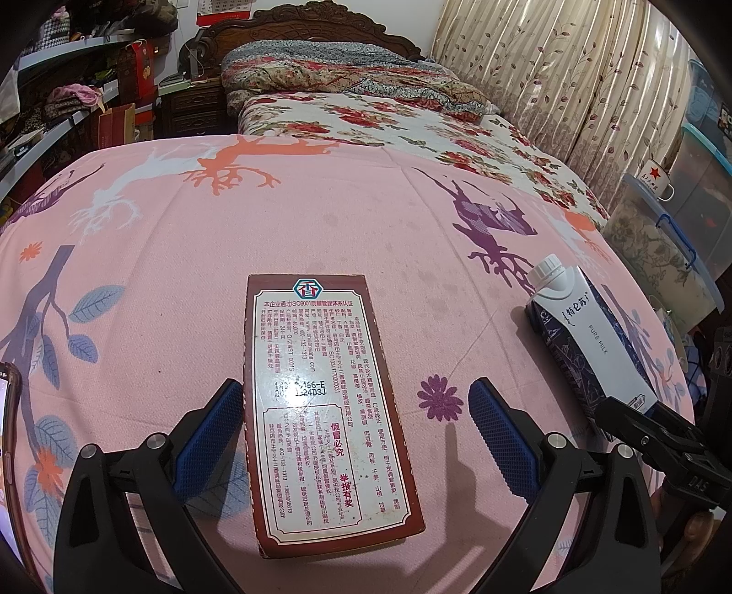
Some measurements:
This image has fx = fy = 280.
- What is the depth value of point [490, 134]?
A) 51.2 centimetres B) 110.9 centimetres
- B
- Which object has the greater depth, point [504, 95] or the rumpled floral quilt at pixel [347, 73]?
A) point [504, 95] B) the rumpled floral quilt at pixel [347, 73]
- A
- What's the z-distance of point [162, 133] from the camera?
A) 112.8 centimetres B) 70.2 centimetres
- A
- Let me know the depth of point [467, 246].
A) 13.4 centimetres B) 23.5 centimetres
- B
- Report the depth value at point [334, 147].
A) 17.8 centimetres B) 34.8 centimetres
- B
